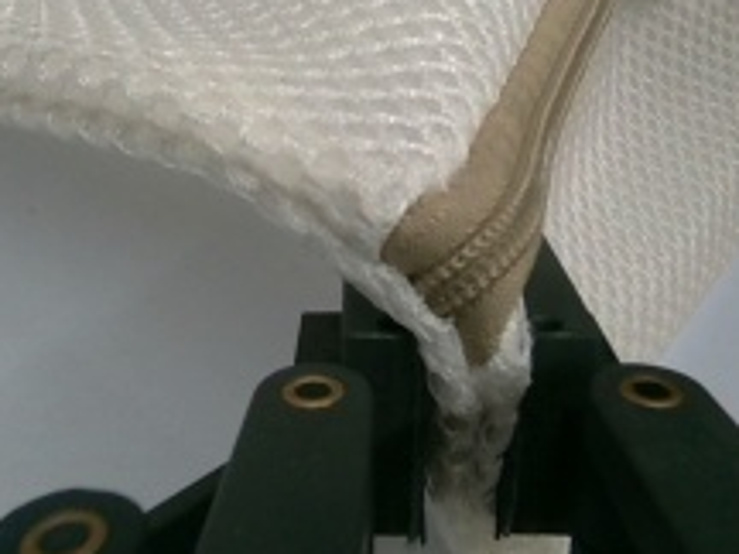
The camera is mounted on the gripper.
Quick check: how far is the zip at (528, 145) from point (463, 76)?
0.011 m.
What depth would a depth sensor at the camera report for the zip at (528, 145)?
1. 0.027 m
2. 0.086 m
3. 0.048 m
2
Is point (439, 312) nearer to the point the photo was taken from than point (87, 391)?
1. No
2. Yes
2
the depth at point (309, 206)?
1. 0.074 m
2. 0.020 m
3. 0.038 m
1
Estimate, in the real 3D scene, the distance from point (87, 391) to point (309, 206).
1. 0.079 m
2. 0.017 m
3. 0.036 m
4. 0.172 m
1
